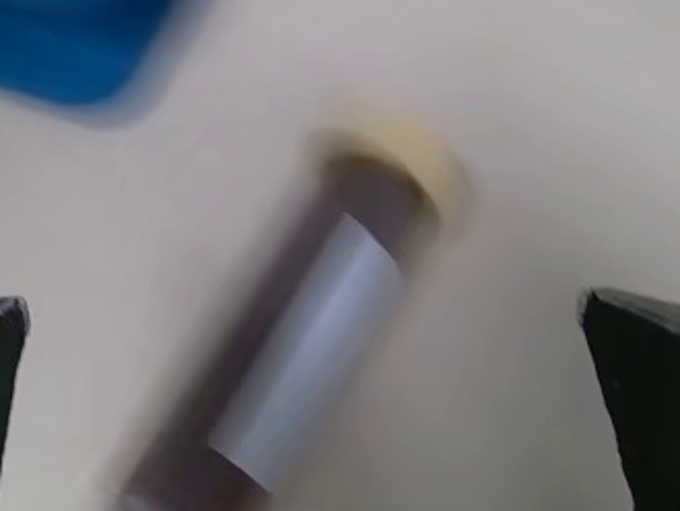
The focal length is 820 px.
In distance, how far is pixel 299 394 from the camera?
17.3cm

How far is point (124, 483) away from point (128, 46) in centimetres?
12.2

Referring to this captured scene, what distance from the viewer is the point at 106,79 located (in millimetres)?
221

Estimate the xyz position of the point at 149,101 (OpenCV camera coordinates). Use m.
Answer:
(-0.053, -0.043, 0.222)

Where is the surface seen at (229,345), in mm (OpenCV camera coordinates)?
(-23, 19, 169)

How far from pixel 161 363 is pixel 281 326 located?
3.1cm

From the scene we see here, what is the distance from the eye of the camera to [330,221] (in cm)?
18.5

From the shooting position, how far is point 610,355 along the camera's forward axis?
0.326 ft

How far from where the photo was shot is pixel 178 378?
17.9 centimetres

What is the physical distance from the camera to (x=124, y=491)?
0.164 metres

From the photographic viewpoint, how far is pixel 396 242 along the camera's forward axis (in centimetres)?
19.3

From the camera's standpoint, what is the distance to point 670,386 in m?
0.086

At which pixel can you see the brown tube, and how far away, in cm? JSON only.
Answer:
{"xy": [283, 365], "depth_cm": 17.0}
